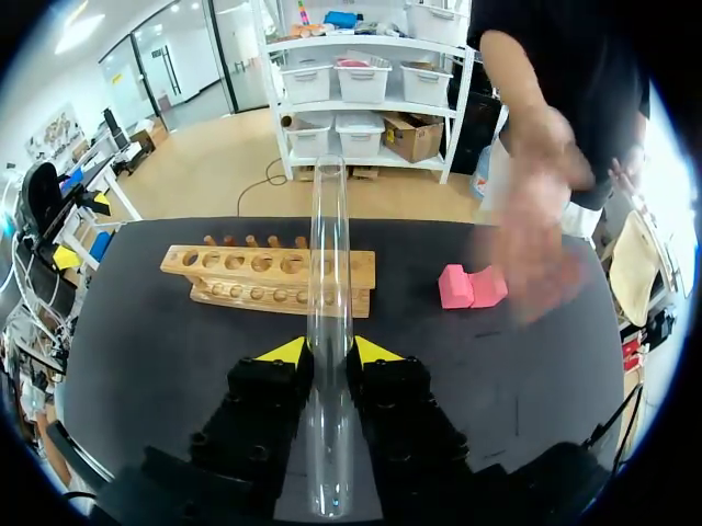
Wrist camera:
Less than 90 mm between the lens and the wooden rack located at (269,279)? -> nope
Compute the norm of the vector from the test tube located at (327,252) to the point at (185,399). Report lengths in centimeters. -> Just about 27.1 cm.
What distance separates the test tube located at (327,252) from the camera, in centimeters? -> 11.7 cm.
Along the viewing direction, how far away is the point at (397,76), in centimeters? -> Approximately 116.4 cm.
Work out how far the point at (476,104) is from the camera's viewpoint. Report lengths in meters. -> The depth is 1.092 m.
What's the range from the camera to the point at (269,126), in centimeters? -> 227.6 cm, roughly.
